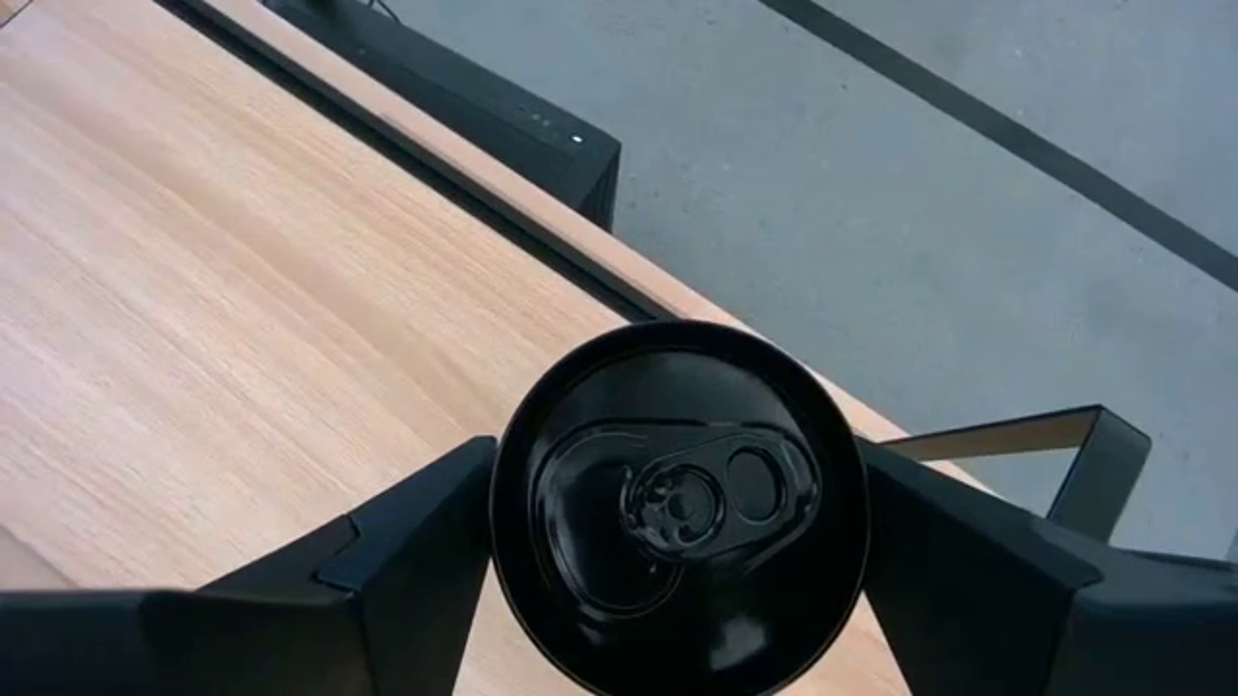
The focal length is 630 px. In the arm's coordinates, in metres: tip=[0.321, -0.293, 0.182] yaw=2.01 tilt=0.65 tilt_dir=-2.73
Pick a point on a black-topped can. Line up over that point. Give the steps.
Black-topped can: at (677, 507)
Where the gripper would land: (675, 457)
Gap right in the picture ≈ -0.001 m
Gap up in the picture ≈ -0.009 m
Picture right, in the arm's axes = (cos(yaw), sin(yaw)) = (cos(2.01), sin(2.01)) = (-0.425, 0.905)
Picture up, in the arm's axes = (-sin(yaw), cos(yaw)) = (-0.905, -0.425)
Move = gap right * picture right + gap up * picture up = -0.001 * (-0.425, 0.905) + (-0.009) * (-0.905, -0.425) = (0.009, 0.003) m
Target = tip + move = (0.321, -0.293) + (0.009, 0.003) = (0.330, -0.290) m
Distance to move = sqrt(0.009^2 + 0.003^2) = 0.009 m
Lined up before the move (within 0.02 m)? 0.009 < 0.02, so yes
